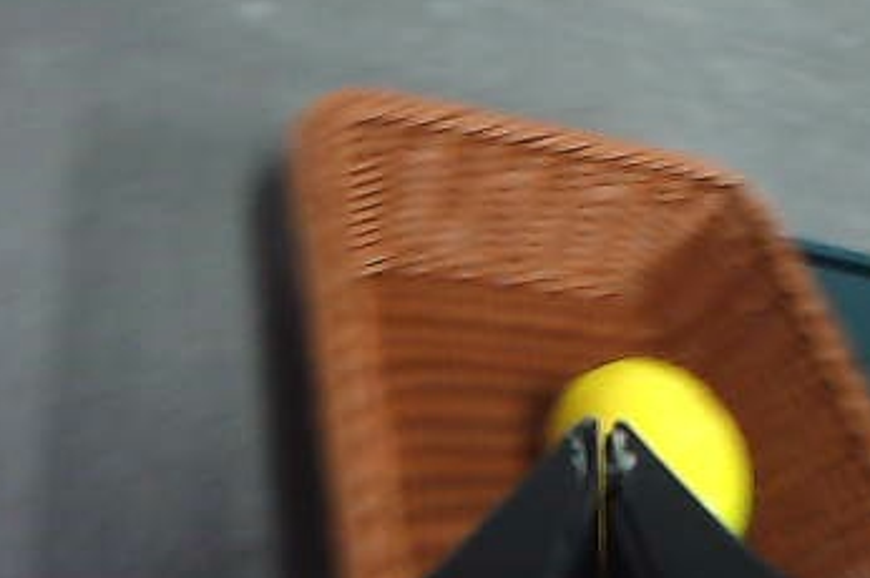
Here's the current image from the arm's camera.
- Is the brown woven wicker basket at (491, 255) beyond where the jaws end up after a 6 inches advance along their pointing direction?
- yes
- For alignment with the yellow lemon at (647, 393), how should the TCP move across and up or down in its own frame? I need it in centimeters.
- right 1.3 centimeters, then down 9.6 centimeters
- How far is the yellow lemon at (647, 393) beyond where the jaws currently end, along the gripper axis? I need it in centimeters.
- 20.1 centimeters
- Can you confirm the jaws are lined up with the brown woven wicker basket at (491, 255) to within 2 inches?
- no
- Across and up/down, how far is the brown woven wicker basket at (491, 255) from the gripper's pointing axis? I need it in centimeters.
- left 4.3 centimeters, then down 8.8 centimeters
